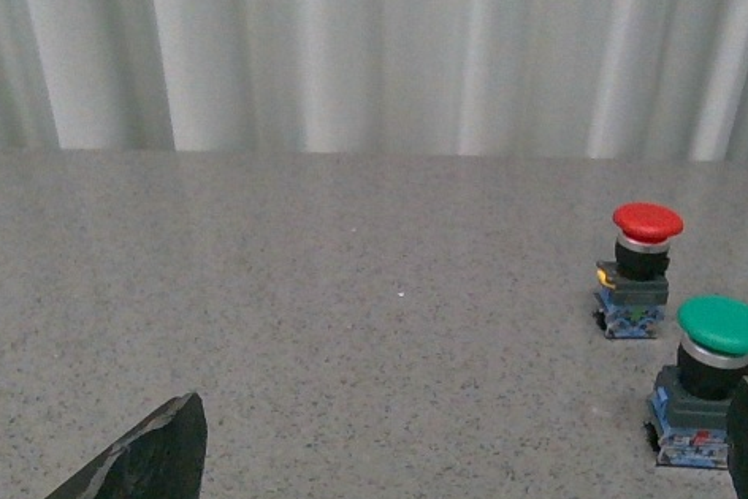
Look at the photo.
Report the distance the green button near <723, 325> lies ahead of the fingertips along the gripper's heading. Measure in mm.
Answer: 137 mm
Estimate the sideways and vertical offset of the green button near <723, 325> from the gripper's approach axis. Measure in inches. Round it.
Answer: 5 in to the right, 3 in down
